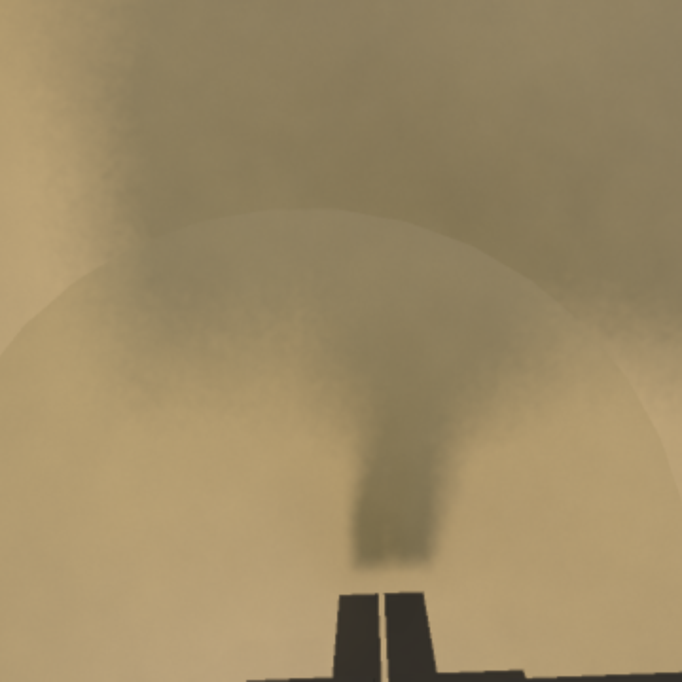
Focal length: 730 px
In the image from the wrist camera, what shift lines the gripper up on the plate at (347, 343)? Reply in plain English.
Correction is 0.7 centimetres to the left and 5.1 centimetres up.
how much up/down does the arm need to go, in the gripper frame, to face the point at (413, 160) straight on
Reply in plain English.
Nudge it 8.6 centimetres up.
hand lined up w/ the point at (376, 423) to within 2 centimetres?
no
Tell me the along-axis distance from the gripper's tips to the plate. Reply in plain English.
Something like 1.3 centimetres.
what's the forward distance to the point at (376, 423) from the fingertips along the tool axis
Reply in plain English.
That'd be 1.2 centimetres.
